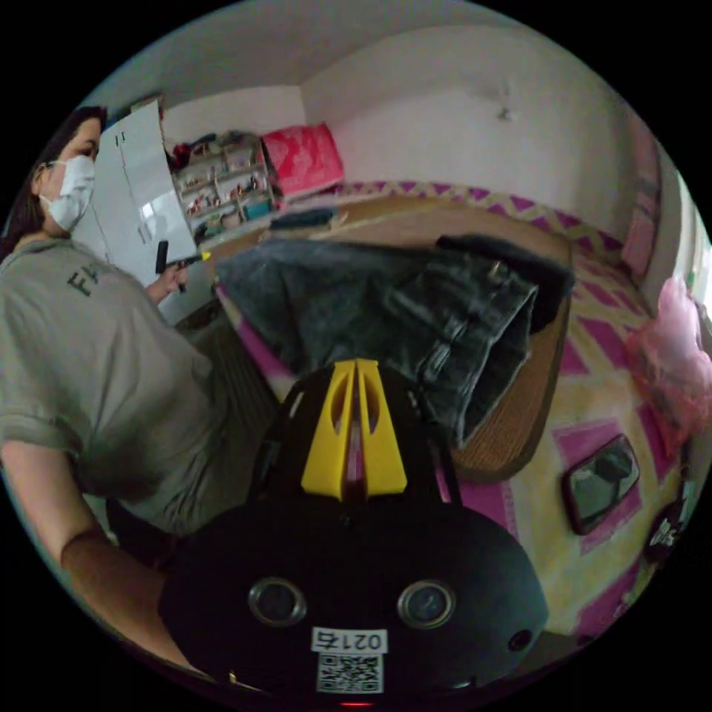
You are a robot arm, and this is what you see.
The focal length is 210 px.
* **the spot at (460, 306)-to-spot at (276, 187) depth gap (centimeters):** 190.2
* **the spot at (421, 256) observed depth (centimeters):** 63.9
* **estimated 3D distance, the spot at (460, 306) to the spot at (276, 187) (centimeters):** 342.0
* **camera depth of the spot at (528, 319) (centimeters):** 37.2
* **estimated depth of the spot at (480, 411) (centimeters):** 29.5
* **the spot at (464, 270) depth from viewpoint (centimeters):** 51.6
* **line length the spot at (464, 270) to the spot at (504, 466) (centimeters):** 49.9
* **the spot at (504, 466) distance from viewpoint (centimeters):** 24.6
